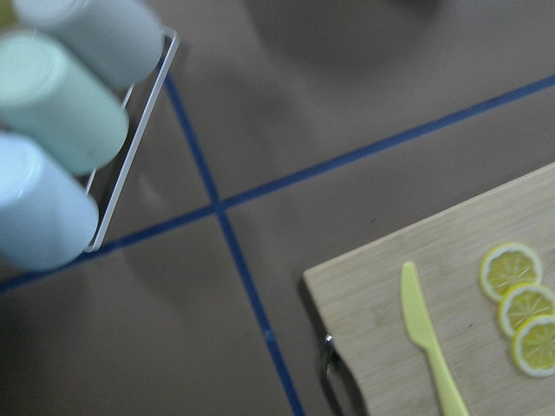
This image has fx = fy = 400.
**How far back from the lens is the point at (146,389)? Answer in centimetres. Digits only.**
38.3

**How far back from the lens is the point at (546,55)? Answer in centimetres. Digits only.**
40.6

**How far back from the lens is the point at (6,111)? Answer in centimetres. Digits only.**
24.5

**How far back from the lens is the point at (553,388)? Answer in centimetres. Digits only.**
37.7

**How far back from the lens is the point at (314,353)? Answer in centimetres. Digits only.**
38.7

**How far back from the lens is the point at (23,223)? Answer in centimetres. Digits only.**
25.2

